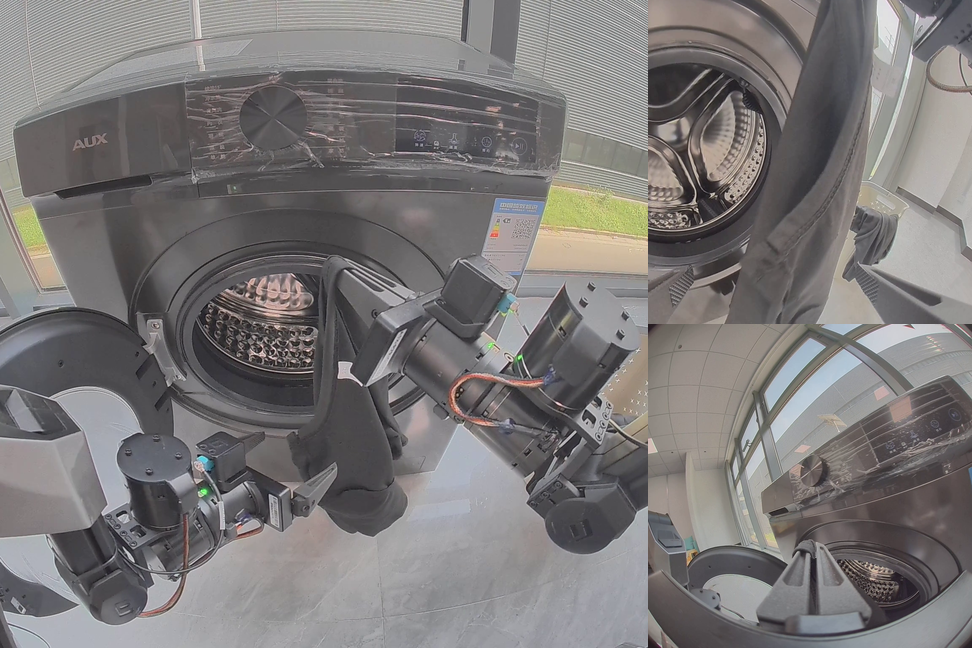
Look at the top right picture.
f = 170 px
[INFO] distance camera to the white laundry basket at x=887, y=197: 2.8 feet
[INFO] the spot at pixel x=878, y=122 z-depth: 6.2 feet
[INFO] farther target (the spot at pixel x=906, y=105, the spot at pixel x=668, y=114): the spot at pixel x=906, y=105
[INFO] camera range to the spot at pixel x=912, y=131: 6.6 feet
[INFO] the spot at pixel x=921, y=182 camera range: 6.7 feet
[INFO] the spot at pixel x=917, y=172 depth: 6.7 feet
